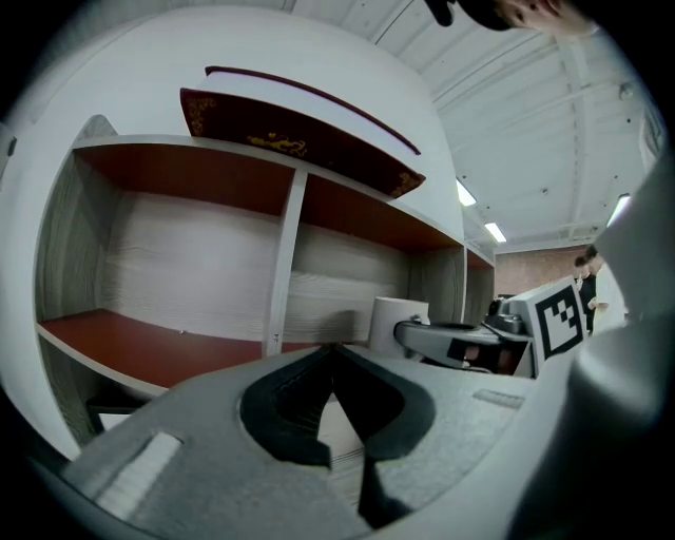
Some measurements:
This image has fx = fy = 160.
The cup @ <384, 317> or pixel <262, 265>, which one's closer?
Answer: Comparing pixel <262, 265> with the cup @ <384, 317>, the nearer to the camera is the cup @ <384, 317>.
How far off is pixel <427, 350> from the cup @ <384, 317>?
Answer: The real-world distance between the cup @ <384, 317> and pixel <427, 350> is approximately 6.5 centimeters.
Which lies at a shorter distance from the camera: pixel <427, 350> or pixel <278, 383>?
Answer: Of pixel <427, 350> and pixel <278, 383>, the shallower in depth is pixel <278, 383>.
Give me the range from the camera to pixel <392, 323>.
Answer: Pixel <392, 323> has a depth from the camera of 17.7 centimeters.
Which one's nearer, pixel <232, 342> or pixel <455, 203>?
Answer: From the camera's viewpoint, the closer of pixel <232, 342> and pixel <455, 203> is pixel <232, 342>.
